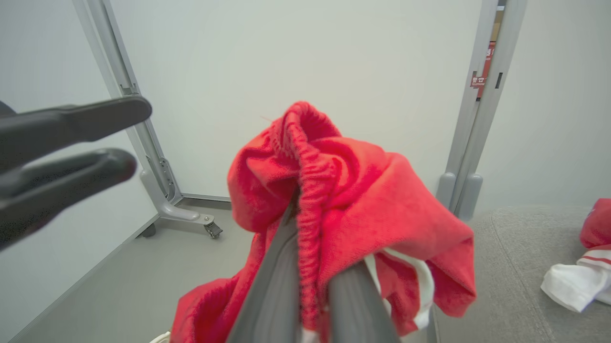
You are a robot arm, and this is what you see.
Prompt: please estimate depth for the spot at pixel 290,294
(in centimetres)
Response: Depth: 6.0 cm.

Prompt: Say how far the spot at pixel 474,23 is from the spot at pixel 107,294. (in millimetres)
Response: That's roughly 1177 mm.

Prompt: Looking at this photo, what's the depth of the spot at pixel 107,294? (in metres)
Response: Roughly 0.660 m from the viewpoint.

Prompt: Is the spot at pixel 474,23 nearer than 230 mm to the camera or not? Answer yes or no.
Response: no

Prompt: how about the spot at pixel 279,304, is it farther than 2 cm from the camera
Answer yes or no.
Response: yes

